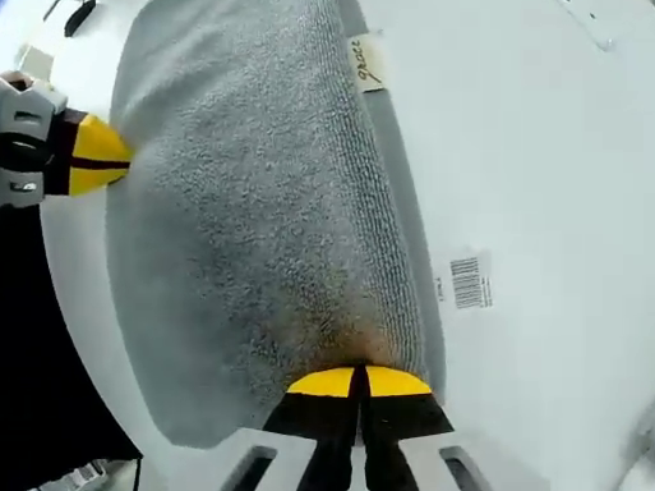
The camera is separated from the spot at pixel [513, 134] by 10.6 centimetres.
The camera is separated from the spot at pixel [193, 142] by 12.5 centimetres.
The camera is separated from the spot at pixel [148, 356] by 13.5 centimetres.
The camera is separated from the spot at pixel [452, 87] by 11.2 centimetres.
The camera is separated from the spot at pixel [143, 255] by 13.2 centimetres.
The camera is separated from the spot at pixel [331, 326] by 11.5 centimetres.
